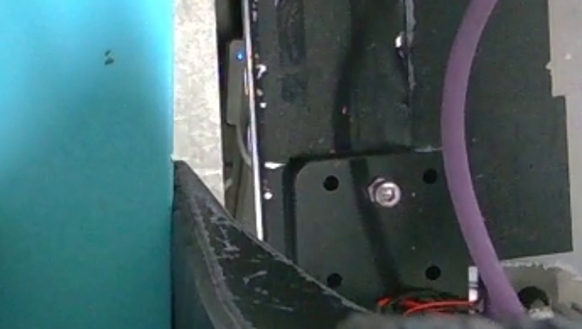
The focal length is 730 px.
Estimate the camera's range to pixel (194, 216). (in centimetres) Around 10.7 cm.
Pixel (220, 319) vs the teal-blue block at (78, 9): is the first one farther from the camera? No.
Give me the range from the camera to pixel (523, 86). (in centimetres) About 32.1 cm from the camera.
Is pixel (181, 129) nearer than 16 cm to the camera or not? No.
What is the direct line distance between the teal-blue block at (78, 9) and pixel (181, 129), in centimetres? Approximately 18.9 cm.
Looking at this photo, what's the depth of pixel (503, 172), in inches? Roughly 12.9 in.
